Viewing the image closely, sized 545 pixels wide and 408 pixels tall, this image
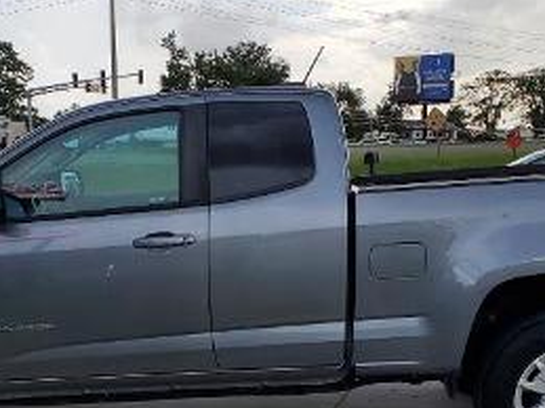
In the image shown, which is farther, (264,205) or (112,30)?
(112,30)

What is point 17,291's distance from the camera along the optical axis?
508 centimetres

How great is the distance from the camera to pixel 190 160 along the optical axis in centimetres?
530

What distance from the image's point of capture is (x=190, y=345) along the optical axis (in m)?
5.16

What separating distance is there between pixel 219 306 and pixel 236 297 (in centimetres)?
9

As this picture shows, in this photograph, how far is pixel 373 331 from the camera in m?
5.19

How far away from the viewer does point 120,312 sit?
5.11 metres

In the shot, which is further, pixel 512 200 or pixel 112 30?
pixel 112 30

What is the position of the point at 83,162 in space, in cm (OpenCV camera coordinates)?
(-93, -20, 530)

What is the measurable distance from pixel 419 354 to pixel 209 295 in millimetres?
1044

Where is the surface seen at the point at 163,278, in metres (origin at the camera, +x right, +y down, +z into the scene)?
(-0.52, 0.35, 5.11)

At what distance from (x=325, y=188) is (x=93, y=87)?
55.9 metres

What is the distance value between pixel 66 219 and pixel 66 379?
77cm

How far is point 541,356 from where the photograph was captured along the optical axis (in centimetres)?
515

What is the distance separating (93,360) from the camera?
16.8 ft

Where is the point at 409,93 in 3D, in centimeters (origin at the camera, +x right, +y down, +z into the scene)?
(954, -769, 7776)

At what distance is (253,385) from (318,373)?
0.32 m

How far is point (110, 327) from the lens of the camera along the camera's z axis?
5.12 m

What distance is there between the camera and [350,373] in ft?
17.2

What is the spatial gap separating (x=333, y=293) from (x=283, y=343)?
342 millimetres

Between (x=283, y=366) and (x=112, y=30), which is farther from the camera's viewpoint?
(x=112, y=30)
